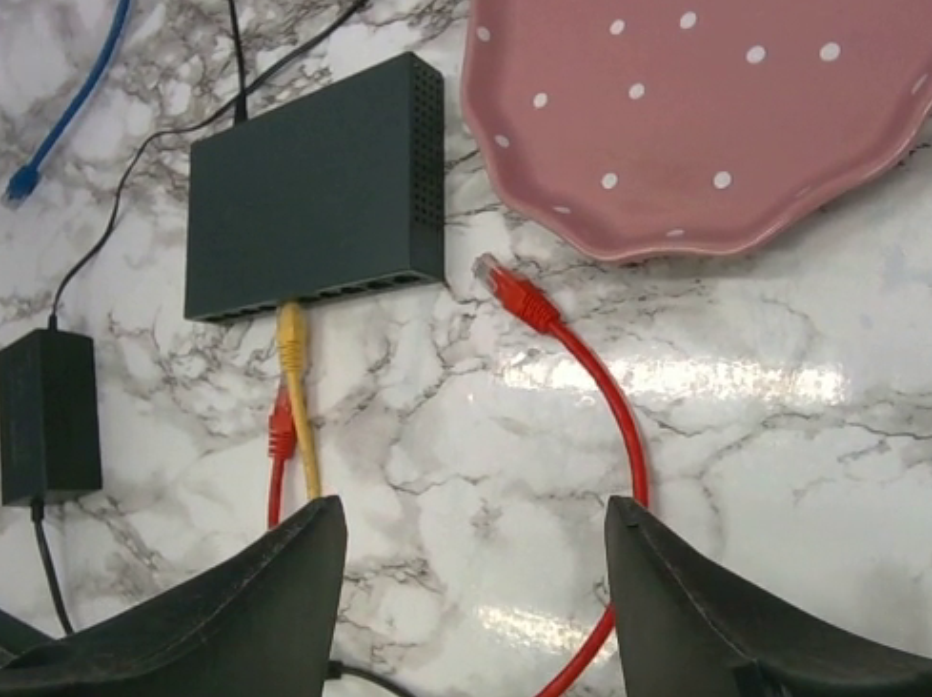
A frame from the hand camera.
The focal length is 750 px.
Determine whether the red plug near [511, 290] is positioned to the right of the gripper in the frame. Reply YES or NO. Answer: YES
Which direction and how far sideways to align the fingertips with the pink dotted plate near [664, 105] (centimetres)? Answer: right 6.7 cm
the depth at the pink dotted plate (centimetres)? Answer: 27.6 cm
